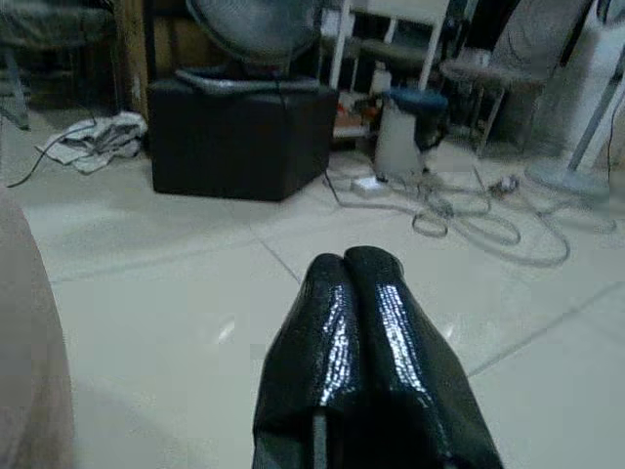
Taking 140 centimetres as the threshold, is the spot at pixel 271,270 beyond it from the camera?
no
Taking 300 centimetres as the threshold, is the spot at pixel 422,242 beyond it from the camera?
no
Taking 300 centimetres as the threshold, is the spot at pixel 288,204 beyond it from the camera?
no
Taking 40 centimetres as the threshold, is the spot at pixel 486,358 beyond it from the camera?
yes
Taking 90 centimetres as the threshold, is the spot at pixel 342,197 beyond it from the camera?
yes
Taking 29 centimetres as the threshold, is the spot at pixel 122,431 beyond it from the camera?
yes
